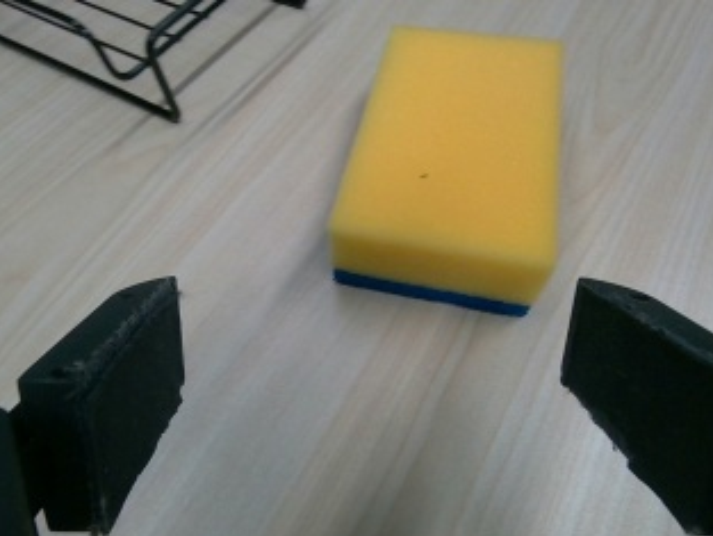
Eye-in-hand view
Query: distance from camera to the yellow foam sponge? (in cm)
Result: 16.4
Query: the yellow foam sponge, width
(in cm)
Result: 6.7
